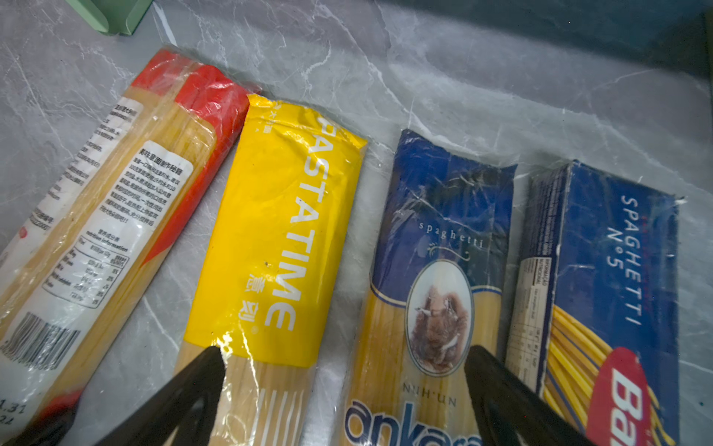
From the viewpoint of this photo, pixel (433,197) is 15 cm away.
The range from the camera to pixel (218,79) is 18 cm.
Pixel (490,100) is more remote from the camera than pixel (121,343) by 4 cm.
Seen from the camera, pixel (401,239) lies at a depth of 15 cm.
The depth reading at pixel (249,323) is 13 cm.
